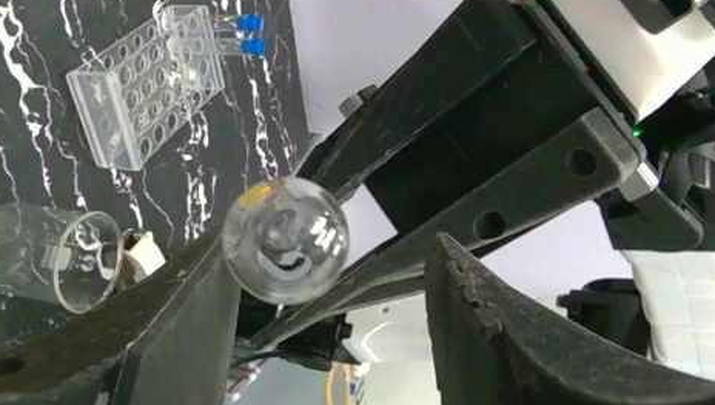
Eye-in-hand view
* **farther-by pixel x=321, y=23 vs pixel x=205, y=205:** 14.2 centimeters
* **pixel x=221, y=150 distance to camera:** 64.5 centimeters
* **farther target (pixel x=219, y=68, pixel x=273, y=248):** pixel x=219, y=68
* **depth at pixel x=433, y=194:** 22.7 centimeters
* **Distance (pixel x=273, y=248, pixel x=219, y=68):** 50.0 centimeters
